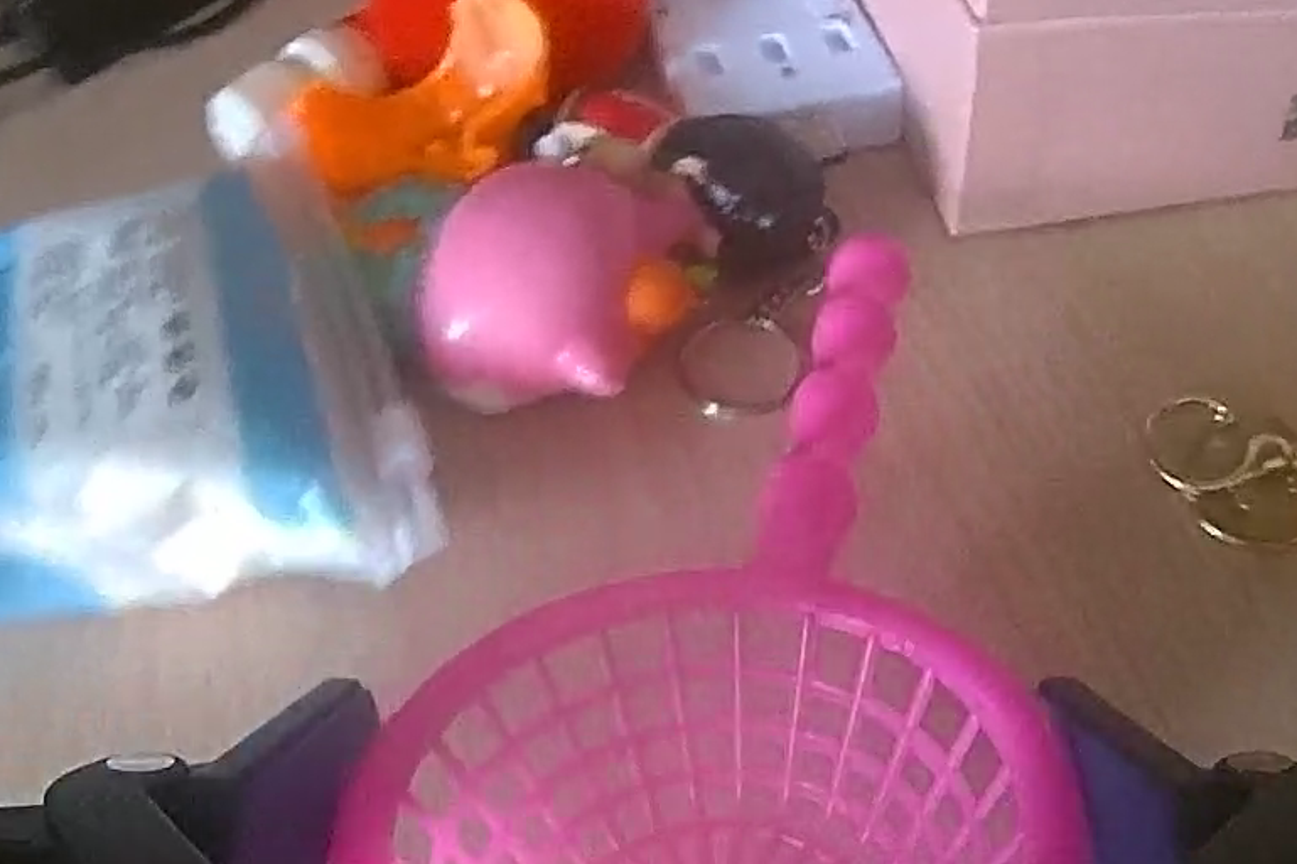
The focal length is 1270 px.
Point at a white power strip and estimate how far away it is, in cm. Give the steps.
Position in the image: (773, 39)
Opposite edges: (659, 62), (873, 31)
Apparent size = √((873 - 659)² + (62 - 31)²) = 216 px
Actual size ≈ 4.9 cm
Distance from the camera = focal length × actual size / apparent size = 1270 × 4.9 / 216 = 28.8 cm
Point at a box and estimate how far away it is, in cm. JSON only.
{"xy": [1279, 73], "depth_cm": 23.3}
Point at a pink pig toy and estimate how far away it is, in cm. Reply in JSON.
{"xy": [537, 292], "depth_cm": 21.2}
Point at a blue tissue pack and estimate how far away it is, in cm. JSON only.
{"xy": [98, 394], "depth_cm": 18.6}
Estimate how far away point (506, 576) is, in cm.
21.0
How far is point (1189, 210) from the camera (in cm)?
26.0
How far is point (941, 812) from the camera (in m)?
0.126
